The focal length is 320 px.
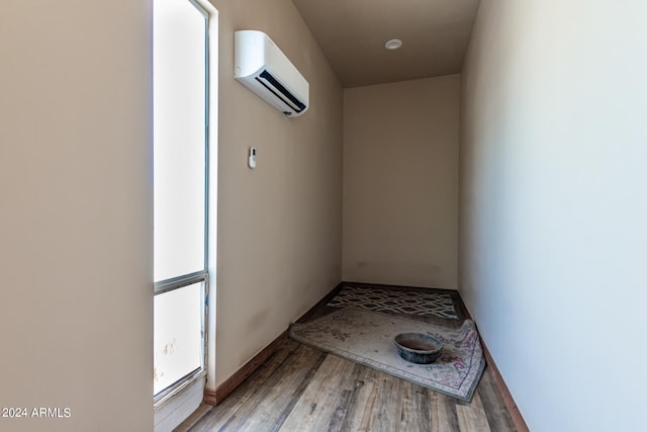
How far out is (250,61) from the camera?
6.12ft

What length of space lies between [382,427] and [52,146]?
5.84ft

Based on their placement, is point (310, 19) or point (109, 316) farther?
point (310, 19)

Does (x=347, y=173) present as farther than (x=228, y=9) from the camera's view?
Yes

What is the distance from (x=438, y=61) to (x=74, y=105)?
3.90 m

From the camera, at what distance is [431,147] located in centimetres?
443

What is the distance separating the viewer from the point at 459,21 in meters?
3.04

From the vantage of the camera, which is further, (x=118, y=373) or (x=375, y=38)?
(x=375, y=38)

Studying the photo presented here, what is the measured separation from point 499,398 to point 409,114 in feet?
11.9

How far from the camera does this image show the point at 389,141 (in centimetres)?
461

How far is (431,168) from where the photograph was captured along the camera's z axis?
445 centimetres

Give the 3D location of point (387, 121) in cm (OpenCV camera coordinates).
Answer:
(92, -134, 460)

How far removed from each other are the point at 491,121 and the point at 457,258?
2.48 metres

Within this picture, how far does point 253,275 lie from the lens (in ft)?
7.07

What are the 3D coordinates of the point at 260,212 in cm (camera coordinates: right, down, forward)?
(-44, -2, 225)

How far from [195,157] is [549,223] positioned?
5.48 ft

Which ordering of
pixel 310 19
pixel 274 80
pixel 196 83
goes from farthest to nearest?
pixel 310 19 > pixel 274 80 > pixel 196 83

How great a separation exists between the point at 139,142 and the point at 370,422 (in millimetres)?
1676

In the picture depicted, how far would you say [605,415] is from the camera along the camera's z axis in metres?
0.89

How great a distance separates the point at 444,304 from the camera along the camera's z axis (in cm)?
378

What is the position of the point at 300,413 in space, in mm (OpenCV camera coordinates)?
(-120, 1038, 1692)

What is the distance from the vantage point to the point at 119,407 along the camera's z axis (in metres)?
1.17

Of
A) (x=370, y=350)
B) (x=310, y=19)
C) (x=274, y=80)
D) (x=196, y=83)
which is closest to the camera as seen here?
(x=196, y=83)
